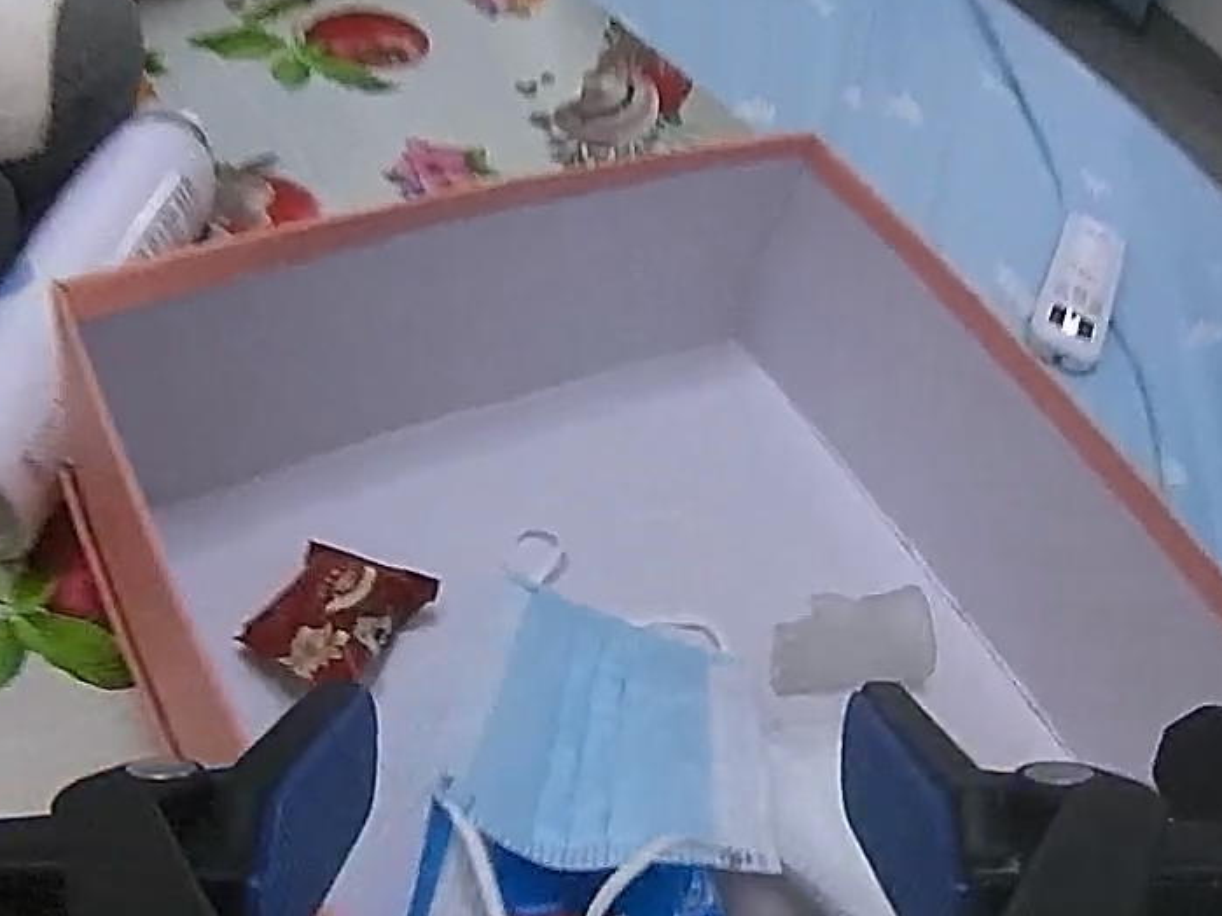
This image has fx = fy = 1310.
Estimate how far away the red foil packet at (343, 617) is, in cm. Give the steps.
Physical size ≈ 3.8 cm
Edges: (295, 579), (385, 651)
Apparent size = √((385 - 295)² + (651 - 579)²) = 115 px
Depth = focal length × physical size / apparent size = 1310 × 3.8 / 115 = 43.3 cm
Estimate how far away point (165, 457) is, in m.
0.45
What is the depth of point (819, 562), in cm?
52.0
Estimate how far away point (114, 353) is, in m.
0.40
